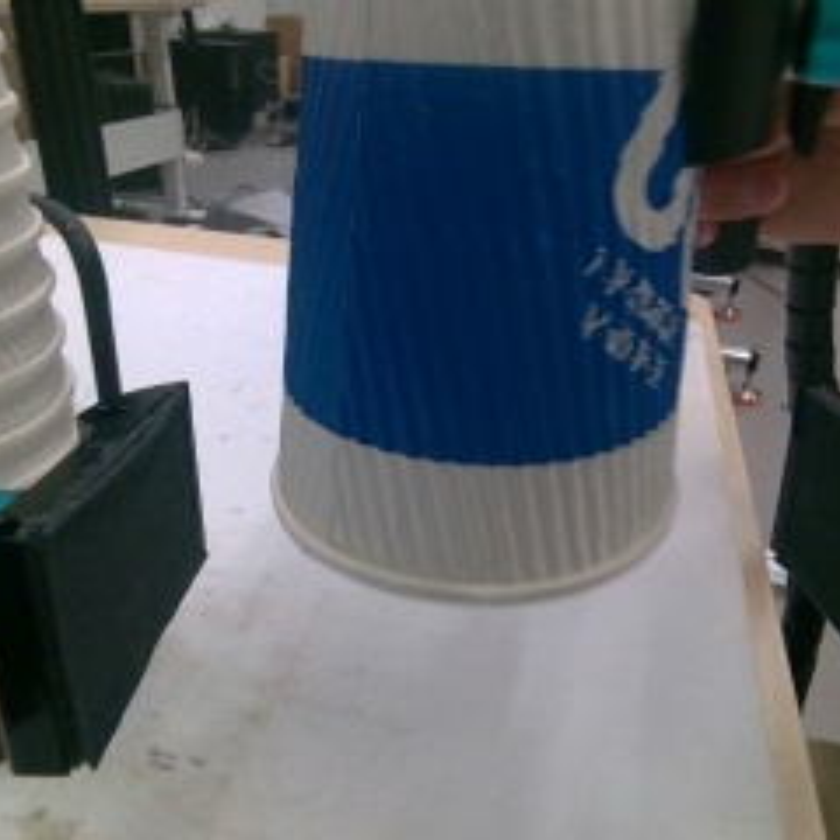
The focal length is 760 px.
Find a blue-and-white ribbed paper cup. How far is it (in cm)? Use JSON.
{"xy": [474, 481], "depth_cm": 10.6}
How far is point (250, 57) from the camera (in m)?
3.835
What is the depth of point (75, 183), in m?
1.301
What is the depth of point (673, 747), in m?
0.214
